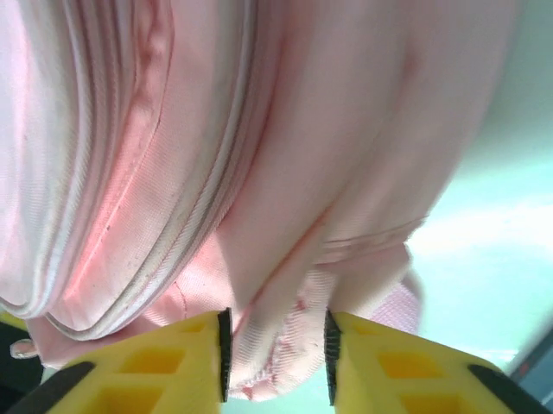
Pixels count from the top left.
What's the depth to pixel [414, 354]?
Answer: Roughly 7.1 centimetres
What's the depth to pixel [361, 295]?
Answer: Roughly 11.0 centimetres
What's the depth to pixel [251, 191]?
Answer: Roughly 11.0 centimetres
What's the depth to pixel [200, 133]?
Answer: Roughly 8.9 centimetres
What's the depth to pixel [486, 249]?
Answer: Roughly 11.8 centimetres
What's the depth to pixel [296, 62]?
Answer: Roughly 9.5 centimetres
